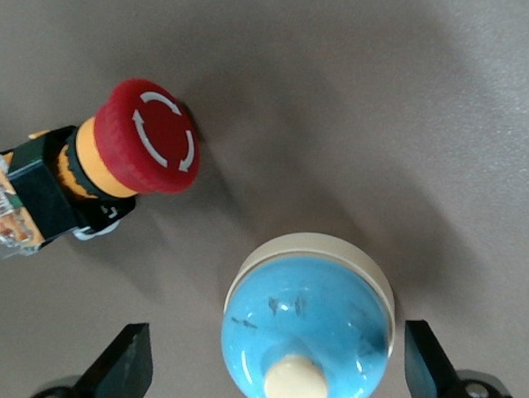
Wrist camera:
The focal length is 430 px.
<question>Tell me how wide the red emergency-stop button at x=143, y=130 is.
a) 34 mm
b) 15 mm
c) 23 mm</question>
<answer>a</answer>
